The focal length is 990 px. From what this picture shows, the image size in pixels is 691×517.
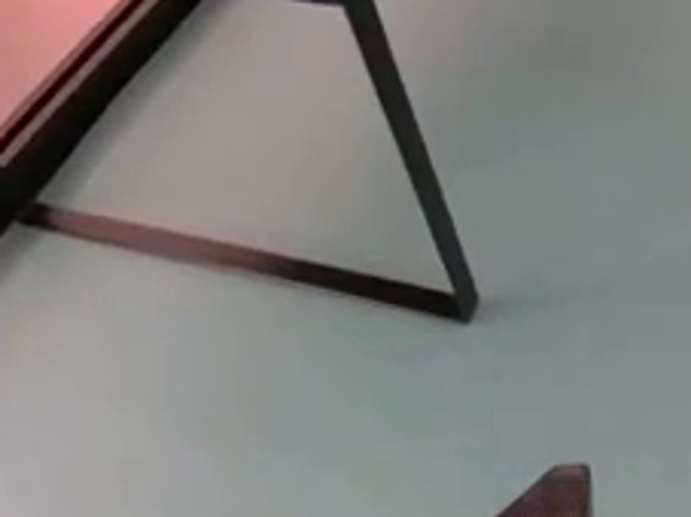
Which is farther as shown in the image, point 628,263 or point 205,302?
point 205,302

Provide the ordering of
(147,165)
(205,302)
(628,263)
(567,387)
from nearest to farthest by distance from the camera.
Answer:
(567,387) < (628,263) < (205,302) < (147,165)

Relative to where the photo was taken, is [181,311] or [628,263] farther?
[181,311]

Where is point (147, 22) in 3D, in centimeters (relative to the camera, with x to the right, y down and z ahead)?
(-8.5, -10.7, 49.7)

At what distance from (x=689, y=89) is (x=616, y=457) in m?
0.17

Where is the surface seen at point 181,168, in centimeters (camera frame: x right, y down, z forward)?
(-6.4, -3.6, 44.1)

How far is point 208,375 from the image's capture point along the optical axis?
1.191 ft

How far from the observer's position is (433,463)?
0.31 m

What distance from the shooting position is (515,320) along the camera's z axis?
13.33 inches

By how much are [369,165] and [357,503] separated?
0.497ft

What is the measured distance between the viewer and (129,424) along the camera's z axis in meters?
0.36

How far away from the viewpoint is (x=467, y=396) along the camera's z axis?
1.062 ft

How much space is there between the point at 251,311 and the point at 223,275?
0.02 meters

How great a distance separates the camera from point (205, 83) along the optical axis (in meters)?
0.47

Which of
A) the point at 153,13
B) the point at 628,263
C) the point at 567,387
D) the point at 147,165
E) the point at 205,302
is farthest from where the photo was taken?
the point at 153,13

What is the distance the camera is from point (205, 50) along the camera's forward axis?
492 mm

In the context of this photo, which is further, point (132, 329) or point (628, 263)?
point (132, 329)

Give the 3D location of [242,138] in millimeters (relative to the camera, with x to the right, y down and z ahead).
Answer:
(-40, -50, 444)

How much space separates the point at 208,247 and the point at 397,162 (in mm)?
80

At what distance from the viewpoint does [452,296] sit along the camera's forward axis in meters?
0.35

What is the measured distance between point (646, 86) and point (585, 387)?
149 millimetres

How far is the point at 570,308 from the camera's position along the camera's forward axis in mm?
334

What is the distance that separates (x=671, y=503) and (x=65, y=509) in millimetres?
195
